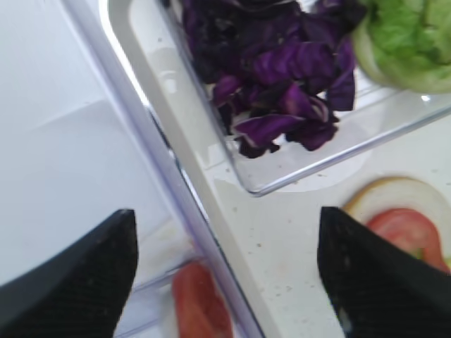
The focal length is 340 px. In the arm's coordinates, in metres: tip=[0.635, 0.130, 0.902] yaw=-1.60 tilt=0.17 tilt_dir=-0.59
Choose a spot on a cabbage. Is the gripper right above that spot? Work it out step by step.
Cabbage: pixel (282, 71)
Going straight down, the gripper lands at: (210, 156)
Error right in the image ≈ 0.039 m
Error up in the image ≈ 0.055 m
Image right, in the arm's axes = (cos(yaw), sin(yaw)) = (cos(-1.60), sin(-1.60)) = (-0.029, -1.000)
Image up, in the arm's axes = (-sin(yaw), cos(yaw)) = (1.000, -0.029)
Move = error right × image right + error up × image up = 0.039 × (-0.029, -1.000) + 0.055 × (1.000, -0.029) = (0.054, -0.041) m
Goal = tip + move = (0.635, 0.130) + (0.054, -0.041) = (0.689, 0.089) m
Distance to move = √(0.054² + (-0.041)²) = 0.068 m
Lined up (within 0.02 m)? 0.068 ≥ 0.02, so no
